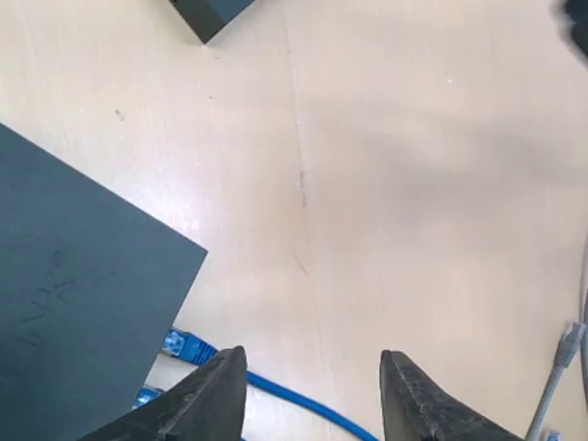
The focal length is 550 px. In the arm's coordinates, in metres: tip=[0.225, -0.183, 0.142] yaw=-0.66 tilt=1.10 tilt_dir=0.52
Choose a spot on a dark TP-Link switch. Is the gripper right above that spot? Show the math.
Dark TP-Link switch: at (32, 289)
Spot straight below the gripper: (161, 353)
Error right in the picture: about -0.054 m
Error up in the picture: about 0.025 m
Picture right, in the arm's axes = (cos(yaw), sin(yaw)) = (cos(-0.66), sin(-0.66)) = (0.790, -0.613)
Picture up, in the arm's axes = (-sin(yaw), cos(yaw)) = (0.613, 0.790)
Move = error right * picture right + error up * picture up = -0.054 * (0.790, -0.613) + 0.025 * (0.613, 0.790) = (-0.027, 0.053) m
Goal = tip + move = (0.225, -0.183) + (-0.027, 0.053) = (0.198, -0.130) m
Distance to move = sqrt((-0.027)^2 + 0.053^2) = 0.059 m
Lined up (within 0.02 m)? 0.059 >= 0.02, so no
